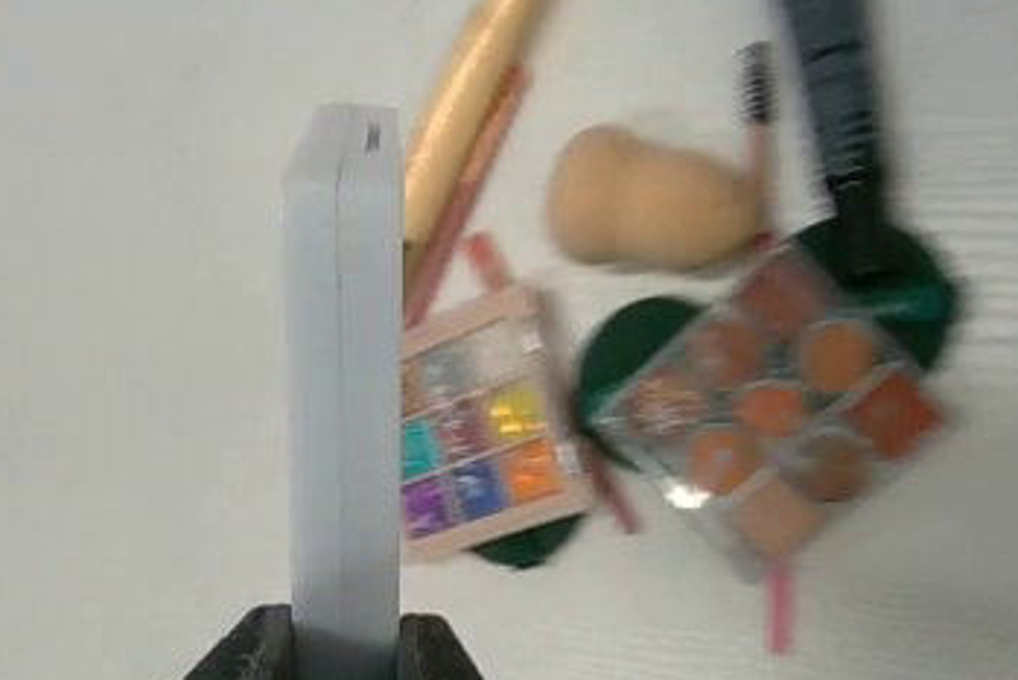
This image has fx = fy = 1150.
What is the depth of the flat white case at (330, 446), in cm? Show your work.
Actual size ≈ 1.2 cm
Opposite edges: (290, 446), (398, 446)
Size in pixels = 398 - 290 = 108 px
Depth = focal length · actual size / size in pixels = 1150 · 1.2 / 108 = 12.8 cm
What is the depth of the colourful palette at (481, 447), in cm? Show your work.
Actual size ≈ 7.6 cm
Opposite edges: (449, 310), (502, 537)
Size in pixels = √((502 - 449)² + (537 - 310)²) = 233 px
Depth = focal length · actual size / size in pixels = 1150 · 7.6 / 233 = 37.5 cm
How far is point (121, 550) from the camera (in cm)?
44.3
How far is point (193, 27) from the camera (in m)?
0.408
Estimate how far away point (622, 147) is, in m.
0.330
